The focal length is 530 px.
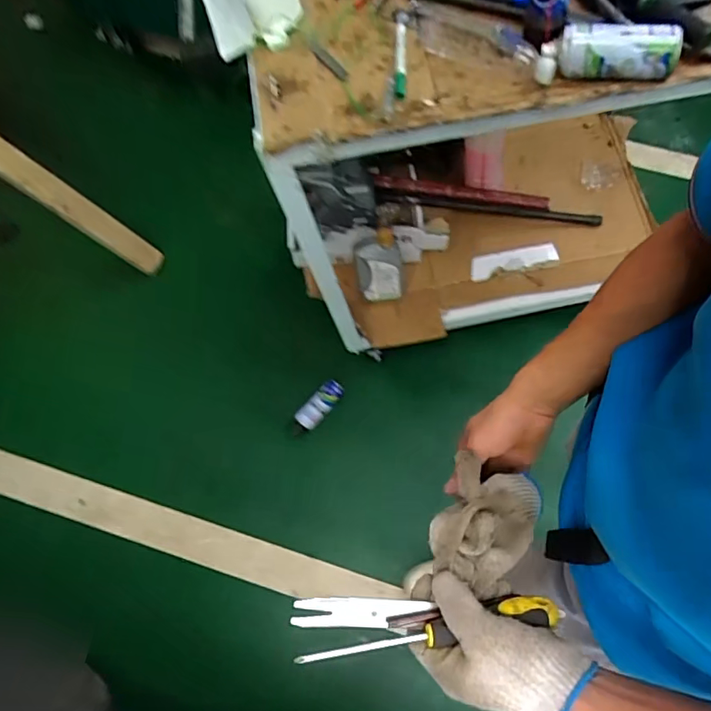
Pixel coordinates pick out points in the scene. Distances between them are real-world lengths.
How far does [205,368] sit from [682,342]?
1.81 meters

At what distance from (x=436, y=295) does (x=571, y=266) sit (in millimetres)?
385

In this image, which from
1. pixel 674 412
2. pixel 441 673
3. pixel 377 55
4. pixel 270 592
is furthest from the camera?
pixel 270 592

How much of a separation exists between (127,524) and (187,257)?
0.88 m

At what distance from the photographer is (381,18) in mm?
869

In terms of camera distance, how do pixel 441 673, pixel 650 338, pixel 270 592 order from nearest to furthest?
pixel 441 673
pixel 650 338
pixel 270 592

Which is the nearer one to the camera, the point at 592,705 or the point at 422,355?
the point at 592,705

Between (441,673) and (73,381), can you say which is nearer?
(441,673)

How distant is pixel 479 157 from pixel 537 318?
47.0cm

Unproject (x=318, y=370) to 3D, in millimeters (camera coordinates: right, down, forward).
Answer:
(-111, 61, 1868)

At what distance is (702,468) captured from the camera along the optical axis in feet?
0.81

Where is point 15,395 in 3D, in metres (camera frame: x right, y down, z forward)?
(-1.057, 0.144, 1.887)

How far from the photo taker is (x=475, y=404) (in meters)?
1.45

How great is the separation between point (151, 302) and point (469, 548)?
1.76m

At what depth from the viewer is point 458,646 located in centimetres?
37.7

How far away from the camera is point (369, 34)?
86.6cm

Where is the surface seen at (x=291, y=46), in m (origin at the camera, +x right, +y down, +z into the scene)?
(-0.086, -0.464, 0.866)

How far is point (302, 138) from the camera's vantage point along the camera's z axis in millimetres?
788

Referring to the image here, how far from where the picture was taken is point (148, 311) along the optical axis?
1982mm

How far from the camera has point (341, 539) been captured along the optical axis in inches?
54.21

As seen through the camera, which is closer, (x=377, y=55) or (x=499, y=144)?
(x=377, y=55)

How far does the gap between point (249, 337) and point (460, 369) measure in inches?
34.42

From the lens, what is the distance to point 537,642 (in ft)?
1.14
